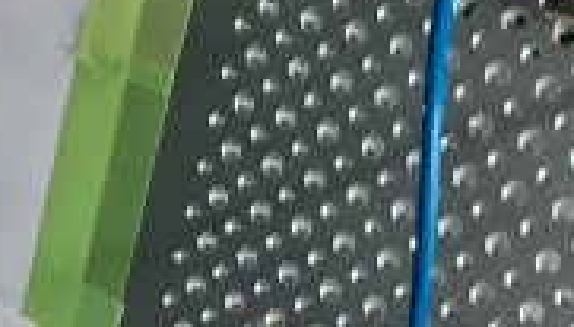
Depth estimate for the spot at pixel (420, 23), please.
1: 0.12 metres
2: 0.21 metres
3: 0.36 metres
4: 0.07 metres
=> 3: 0.36 metres
Estimate how far from the lens the spot at pixel (163, 325) is.
1: 0.41 metres
2: 0.80 metres
=> 1: 0.41 metres
Next, the distance between the spot at pixel (464, 268) and the spot at pixel (559, 296).
1: 0.04 metres
2: 0.06 metres
=> 1: 0.04 metres
Range to the spot at pixel (185, 112)?
1: 0.73 metres
2: 1.29 metres
3: 0.41 metres
4: 2.28 metres
=> 3: 0.41 metres
